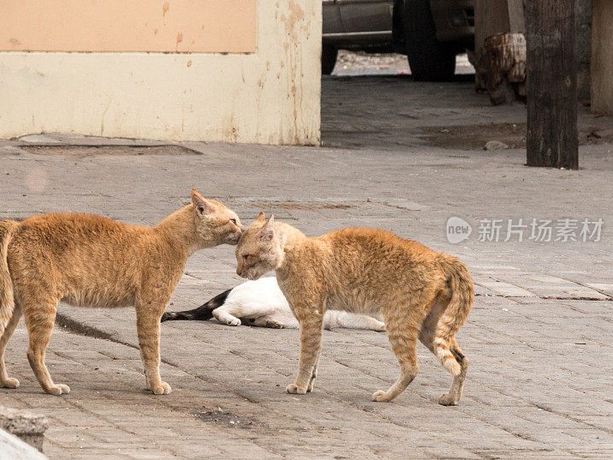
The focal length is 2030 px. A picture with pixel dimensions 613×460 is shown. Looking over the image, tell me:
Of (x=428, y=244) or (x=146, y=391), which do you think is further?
(x=428, y=244)

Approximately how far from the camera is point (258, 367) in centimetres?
1195

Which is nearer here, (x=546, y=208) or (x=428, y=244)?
(x=428, y=244)

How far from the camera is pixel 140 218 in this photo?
20.2m

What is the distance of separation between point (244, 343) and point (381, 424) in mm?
3333

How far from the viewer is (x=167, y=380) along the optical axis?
1116cm

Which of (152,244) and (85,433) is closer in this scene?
(85,433)

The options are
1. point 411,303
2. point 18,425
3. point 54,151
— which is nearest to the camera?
point 18,425

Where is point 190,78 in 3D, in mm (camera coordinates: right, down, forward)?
(-1730, -2260, 30318)

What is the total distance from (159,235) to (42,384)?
1.15m

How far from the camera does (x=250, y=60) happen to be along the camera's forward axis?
30776 mm

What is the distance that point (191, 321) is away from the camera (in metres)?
14.3

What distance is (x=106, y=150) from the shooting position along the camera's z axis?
28452mm

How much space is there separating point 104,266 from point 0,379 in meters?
0.79

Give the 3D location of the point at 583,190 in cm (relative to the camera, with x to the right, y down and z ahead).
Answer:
(352, -50, 2585)

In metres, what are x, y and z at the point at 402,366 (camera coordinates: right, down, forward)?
(0.50, 0.71, 10.66)

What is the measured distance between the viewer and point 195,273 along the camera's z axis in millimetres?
16994

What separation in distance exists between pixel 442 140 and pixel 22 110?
9.27 m

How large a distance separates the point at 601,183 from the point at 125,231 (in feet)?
55.7

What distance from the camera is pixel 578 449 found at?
9.28 meters

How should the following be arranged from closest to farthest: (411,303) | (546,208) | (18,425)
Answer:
(18,425) → (411,303) → (546,208)

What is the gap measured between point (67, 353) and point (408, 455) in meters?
3.79

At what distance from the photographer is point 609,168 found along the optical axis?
2995cm
